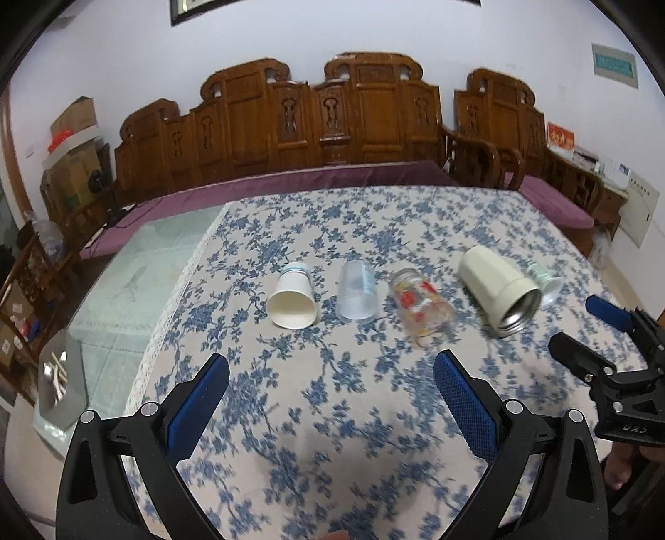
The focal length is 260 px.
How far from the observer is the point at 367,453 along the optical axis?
0.750 ft

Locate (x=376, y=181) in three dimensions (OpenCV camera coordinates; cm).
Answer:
(18.9, -43.0, 102.1)

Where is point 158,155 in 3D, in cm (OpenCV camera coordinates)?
(-108.3, -79.7, 118.1)

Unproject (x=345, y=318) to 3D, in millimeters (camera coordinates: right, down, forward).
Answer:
(19, 52, 366)

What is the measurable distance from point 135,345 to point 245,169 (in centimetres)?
118.5

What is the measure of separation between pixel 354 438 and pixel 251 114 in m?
1.47

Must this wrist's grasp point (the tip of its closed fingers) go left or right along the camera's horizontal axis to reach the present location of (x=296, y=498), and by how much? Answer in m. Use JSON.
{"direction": "left", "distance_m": 0.037}

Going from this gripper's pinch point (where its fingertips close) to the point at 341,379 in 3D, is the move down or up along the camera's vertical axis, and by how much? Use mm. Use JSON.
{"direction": "down", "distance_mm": 85}

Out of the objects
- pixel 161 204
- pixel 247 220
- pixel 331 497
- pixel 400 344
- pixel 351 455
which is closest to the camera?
pixel 331 497

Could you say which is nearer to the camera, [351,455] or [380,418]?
[351,455]

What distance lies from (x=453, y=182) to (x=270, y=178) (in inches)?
34.89

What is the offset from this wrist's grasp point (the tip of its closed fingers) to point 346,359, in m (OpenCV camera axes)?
(0.020, 0.065, 0.191)

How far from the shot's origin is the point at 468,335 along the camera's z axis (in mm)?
326

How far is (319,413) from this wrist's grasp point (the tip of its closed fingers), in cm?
18.2

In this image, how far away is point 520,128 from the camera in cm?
104.0

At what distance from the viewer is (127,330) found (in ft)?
1.25

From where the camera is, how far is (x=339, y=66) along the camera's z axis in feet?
3.22

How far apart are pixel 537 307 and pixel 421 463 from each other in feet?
0.90

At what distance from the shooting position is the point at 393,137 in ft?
3.85

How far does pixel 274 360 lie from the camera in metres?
0.33

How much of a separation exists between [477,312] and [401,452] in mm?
242

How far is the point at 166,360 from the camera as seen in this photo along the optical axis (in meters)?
0.33

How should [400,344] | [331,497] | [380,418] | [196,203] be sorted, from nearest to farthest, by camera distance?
[331,497], [380,418], [400,344], [196,203]

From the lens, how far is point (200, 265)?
502mm

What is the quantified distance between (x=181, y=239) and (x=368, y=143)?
3.441ft

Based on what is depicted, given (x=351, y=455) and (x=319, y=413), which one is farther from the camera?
(x=319, y=413)

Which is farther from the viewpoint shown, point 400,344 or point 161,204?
point 161,204
